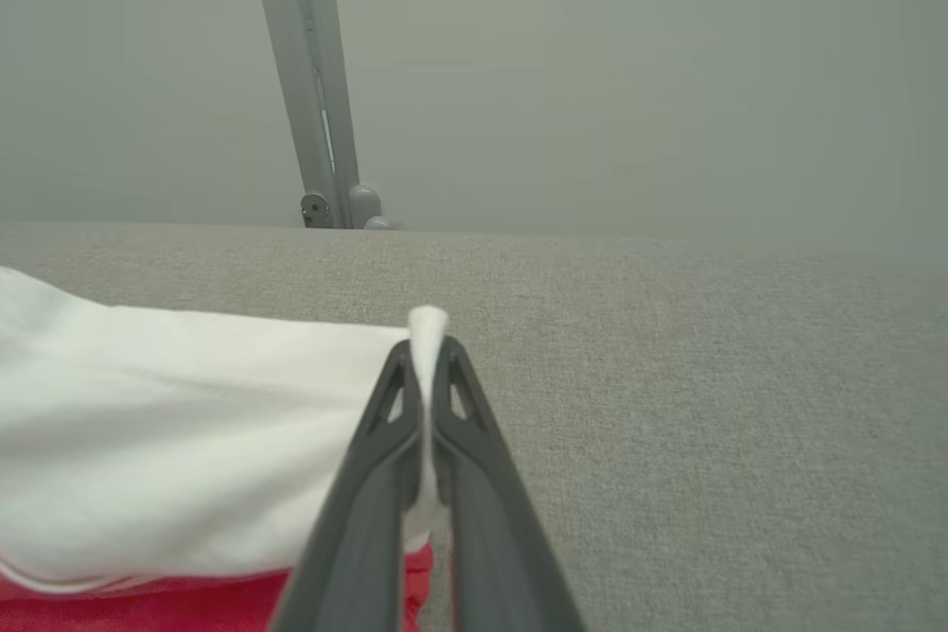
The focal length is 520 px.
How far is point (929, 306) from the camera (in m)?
0.268
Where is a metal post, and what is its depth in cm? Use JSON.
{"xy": [308, 80], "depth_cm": 54.9}
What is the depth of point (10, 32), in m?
0.552
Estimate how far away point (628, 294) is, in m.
0.278
